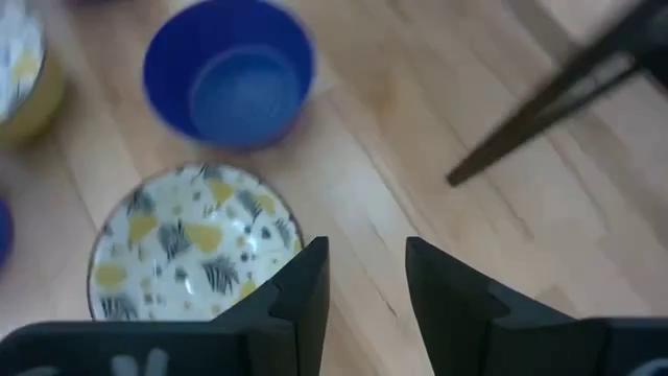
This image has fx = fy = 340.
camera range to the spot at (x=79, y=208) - 0.242 metres
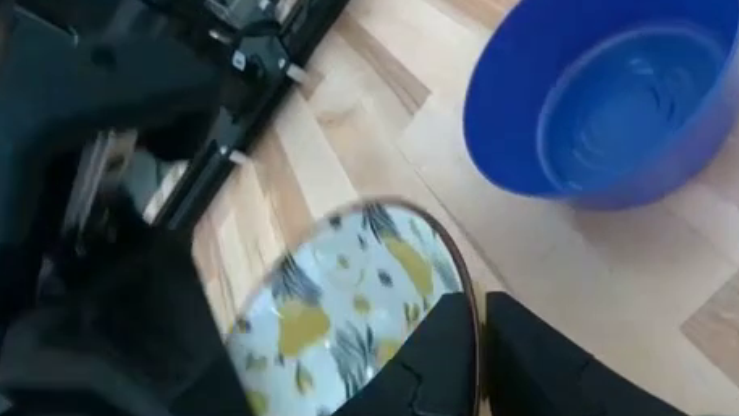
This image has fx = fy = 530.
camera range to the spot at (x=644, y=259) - 0.202 metres
